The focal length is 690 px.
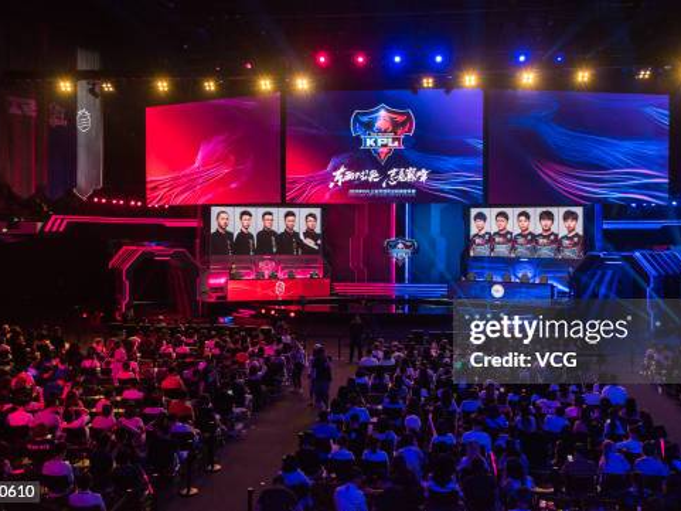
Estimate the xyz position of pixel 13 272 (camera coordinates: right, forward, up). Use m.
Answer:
(-11.44, 24.83, -0.60)

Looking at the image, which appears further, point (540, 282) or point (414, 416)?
point (540, 282)

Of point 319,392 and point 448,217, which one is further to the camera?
point 448,217

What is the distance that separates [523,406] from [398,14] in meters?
18.9

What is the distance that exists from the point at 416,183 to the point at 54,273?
540 inches

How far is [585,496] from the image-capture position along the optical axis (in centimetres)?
759

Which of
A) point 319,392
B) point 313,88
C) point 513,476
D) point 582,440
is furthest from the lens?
point 313,88

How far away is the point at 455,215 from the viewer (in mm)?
30097

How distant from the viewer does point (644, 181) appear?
80.6 feet

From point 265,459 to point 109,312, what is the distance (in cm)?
1692

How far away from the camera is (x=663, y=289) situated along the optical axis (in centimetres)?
2317

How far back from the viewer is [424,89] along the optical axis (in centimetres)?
2564

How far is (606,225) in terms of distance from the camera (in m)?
26.8

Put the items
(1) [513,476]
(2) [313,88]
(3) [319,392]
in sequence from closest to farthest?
(1) [513,476] → (3) [319,392] → (2) [313,88]

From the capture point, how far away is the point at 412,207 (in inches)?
1188

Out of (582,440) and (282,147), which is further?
(282,147)

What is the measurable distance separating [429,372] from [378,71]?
54.0 ft

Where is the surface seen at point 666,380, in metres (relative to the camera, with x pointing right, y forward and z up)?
(7.08, 14.69, -2.71)

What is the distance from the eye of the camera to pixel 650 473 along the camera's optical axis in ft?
25.4

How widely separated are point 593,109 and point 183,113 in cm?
1592

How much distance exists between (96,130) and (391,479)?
26.2 meters

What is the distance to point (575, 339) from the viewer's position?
1771 cm

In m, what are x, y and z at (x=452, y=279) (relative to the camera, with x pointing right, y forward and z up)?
(4.89, 29.96, -1.05)
